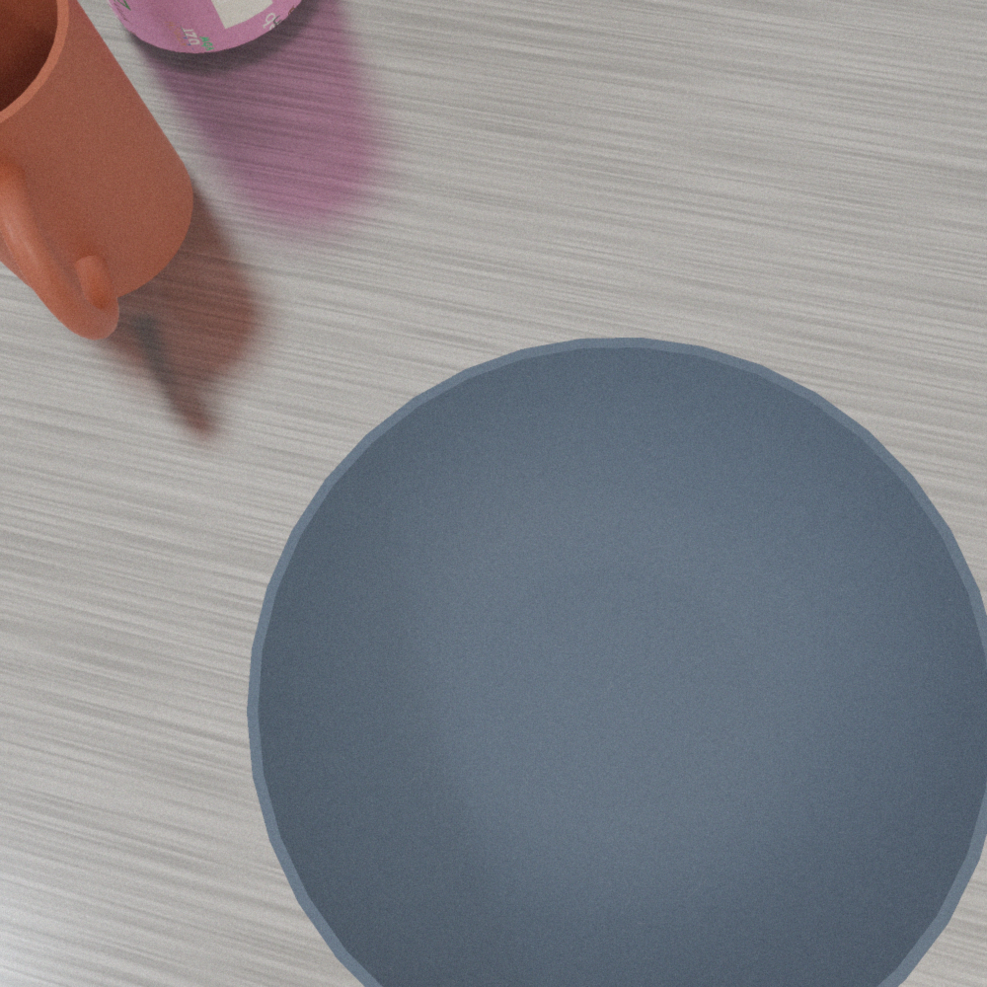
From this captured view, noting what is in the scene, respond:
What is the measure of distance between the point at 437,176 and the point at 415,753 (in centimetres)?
19.4

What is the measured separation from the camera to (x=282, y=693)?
0.311m

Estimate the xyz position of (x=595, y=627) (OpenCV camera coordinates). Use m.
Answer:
(0.031, 0.040, 0.343)

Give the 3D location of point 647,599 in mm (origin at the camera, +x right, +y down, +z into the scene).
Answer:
(46, 32, 344)

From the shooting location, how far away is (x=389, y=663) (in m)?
0.336

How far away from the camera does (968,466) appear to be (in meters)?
0.349

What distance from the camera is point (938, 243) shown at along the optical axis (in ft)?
1.212

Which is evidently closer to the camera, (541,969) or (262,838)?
(541,969)

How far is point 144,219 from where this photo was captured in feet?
1.214

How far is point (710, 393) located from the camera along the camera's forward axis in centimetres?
32.4

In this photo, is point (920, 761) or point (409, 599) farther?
point (409, 599)

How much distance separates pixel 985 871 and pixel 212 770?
224 millimetres

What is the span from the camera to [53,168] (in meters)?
0.325

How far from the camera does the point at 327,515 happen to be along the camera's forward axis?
31.8cm

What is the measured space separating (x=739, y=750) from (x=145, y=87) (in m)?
0.308

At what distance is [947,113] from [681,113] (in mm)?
87

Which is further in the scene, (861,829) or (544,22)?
(544,22)
